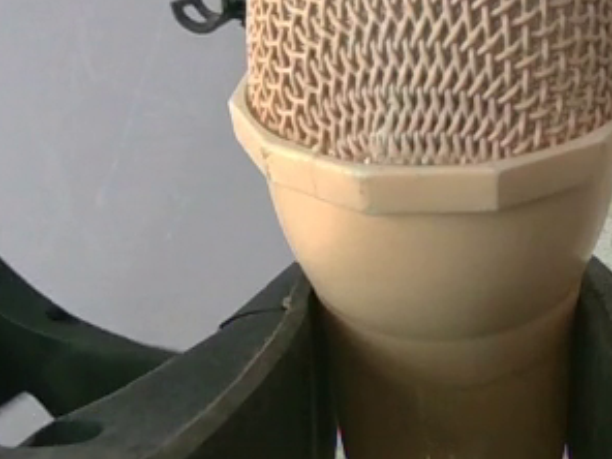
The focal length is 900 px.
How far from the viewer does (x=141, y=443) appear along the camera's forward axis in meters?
0.077

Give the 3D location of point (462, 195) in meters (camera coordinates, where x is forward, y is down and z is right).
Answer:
(0.090, -0.003, 0.016)

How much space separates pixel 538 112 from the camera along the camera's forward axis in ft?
0.293

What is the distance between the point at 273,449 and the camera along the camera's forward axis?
0.093 m

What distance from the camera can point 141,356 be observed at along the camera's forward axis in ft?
0.986

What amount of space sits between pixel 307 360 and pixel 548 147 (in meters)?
0.041

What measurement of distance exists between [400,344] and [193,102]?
705 millimetres

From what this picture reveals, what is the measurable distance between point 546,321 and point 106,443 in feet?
0.179

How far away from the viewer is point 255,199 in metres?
0.817

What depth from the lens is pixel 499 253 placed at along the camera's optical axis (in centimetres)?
9.5

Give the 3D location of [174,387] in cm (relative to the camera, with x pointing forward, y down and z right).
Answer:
(9.4, 1.6, -1.2)

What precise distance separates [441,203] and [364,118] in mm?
12

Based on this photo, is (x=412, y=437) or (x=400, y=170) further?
(x=412, y=437)

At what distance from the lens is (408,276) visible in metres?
0.098

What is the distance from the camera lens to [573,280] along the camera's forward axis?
0.106 metres

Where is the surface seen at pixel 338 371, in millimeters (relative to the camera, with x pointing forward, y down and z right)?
(120, 18, 5)

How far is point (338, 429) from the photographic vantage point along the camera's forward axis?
0.130 m

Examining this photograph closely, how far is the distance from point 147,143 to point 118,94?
0.155 ft
